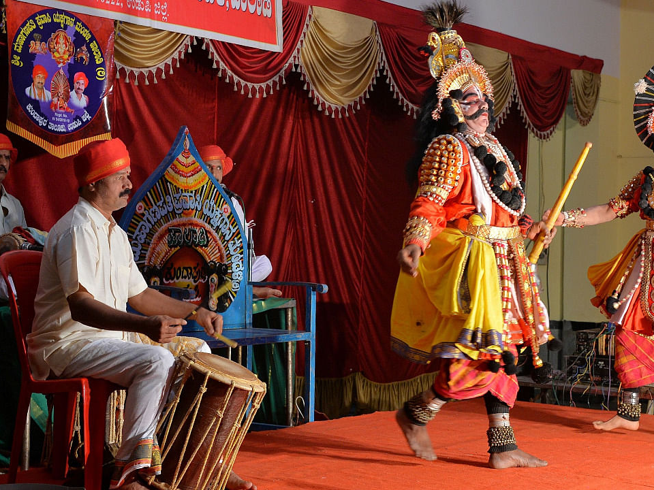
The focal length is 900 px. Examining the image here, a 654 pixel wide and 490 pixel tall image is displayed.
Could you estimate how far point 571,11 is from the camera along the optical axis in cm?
831

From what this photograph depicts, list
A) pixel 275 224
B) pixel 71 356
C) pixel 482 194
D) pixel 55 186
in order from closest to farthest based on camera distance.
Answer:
pixel 71 356, pixel 482 194, pixel 55 186, pixel 275 224

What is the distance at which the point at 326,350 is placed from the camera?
6137 millimetres

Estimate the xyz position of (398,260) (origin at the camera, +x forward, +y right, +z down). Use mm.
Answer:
(3604, 286, 62)

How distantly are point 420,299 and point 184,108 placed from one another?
2154mm

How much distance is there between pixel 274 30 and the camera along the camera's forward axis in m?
5.40

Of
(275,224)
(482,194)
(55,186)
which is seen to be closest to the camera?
(482,194)

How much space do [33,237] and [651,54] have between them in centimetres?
683

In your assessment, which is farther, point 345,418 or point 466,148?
point 345,418

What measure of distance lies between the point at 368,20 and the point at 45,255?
11.5ft

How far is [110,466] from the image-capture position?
10.1 ft

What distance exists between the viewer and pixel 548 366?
12.9 feet

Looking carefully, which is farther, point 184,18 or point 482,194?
point 184,18

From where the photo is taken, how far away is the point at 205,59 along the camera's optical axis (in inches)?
212

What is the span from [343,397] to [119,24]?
2.89m

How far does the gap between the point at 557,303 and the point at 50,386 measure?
659 centimetres

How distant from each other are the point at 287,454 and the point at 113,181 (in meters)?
1.62

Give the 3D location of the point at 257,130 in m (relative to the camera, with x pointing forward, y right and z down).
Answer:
(5.72, -0.44, -0.73)

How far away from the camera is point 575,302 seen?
886 centimetres

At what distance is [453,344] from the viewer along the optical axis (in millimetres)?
3697

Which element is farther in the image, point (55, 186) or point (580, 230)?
point (580, 230)

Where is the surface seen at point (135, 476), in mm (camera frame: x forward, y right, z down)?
(2864, -608, 736)

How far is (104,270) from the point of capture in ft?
10.2
